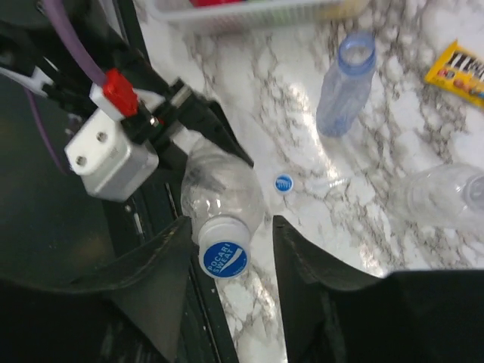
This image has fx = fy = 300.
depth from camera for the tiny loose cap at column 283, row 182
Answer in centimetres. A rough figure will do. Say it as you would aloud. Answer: forty-six centimetres
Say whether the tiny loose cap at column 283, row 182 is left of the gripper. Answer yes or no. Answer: no
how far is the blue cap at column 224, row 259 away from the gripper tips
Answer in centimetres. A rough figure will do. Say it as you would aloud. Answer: three centimetres
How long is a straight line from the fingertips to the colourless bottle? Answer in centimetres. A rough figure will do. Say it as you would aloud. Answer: four centimetres
